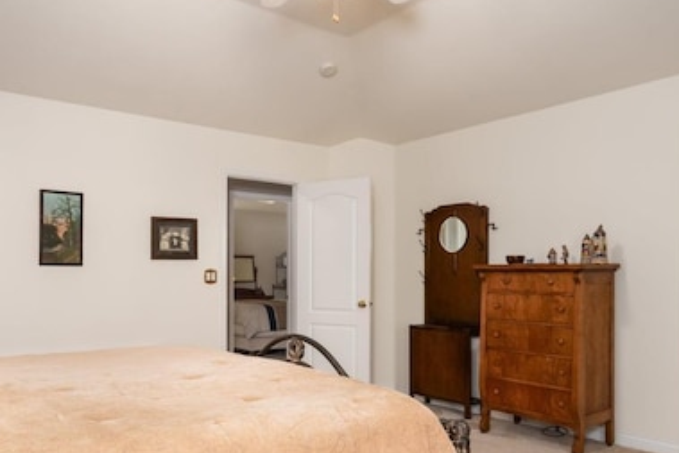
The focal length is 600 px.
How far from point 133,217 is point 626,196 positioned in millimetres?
3673

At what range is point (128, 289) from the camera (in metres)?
4.62

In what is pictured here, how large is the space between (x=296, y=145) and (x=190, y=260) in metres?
1.58

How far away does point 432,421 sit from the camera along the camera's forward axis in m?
1.67

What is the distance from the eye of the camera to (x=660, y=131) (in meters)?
4.03

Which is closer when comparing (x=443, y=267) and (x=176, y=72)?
(x=176, y=72)

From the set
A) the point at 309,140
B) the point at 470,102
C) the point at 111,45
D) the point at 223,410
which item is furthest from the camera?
the point at 309,140

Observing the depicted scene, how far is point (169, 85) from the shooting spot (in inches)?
180

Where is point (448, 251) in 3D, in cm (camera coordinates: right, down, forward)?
(97, 23, 529)

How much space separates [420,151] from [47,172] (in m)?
3.18

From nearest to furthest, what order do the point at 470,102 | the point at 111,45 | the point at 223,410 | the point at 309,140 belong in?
the point at 223,410 → the point at 111,45 → the point at 470,102 → the point at 309,140

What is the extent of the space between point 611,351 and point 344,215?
2448mm

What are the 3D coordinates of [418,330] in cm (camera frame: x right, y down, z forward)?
(71, 93, 528)

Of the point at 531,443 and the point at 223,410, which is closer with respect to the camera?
the point at 223,410

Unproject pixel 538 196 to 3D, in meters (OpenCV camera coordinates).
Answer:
(1.58, -0.23, 4.73)

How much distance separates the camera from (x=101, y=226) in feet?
14.9

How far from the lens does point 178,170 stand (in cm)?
500

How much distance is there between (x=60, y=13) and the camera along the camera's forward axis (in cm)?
370

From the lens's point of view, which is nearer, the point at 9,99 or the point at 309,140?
the point at 9,99

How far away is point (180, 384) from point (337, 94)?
12.0ft

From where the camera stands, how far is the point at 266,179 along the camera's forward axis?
5.57 meters

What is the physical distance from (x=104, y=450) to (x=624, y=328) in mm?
3853

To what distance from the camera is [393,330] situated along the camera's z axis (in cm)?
569
